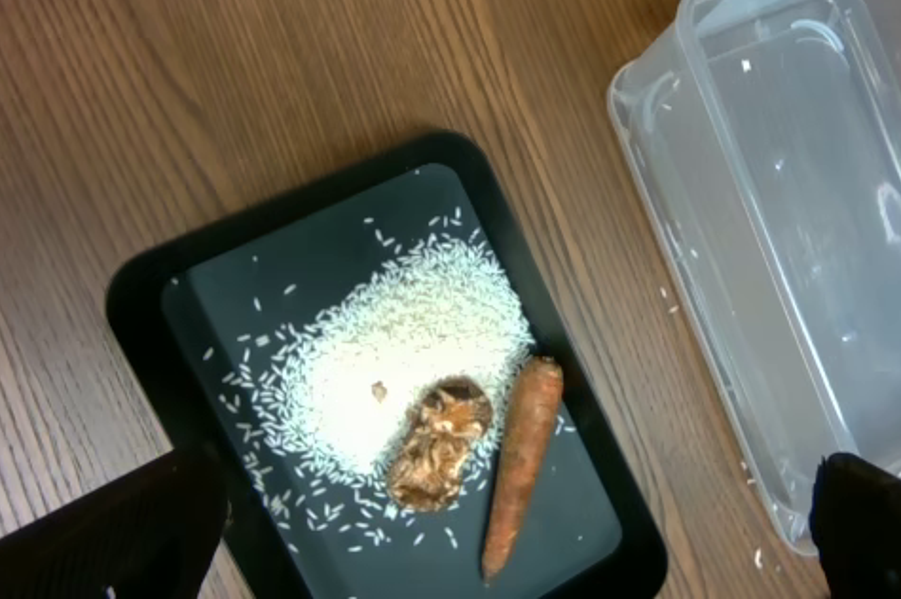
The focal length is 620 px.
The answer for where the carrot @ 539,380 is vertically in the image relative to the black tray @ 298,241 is down.
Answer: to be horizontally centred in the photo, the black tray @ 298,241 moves right.
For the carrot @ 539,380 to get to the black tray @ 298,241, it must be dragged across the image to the left.
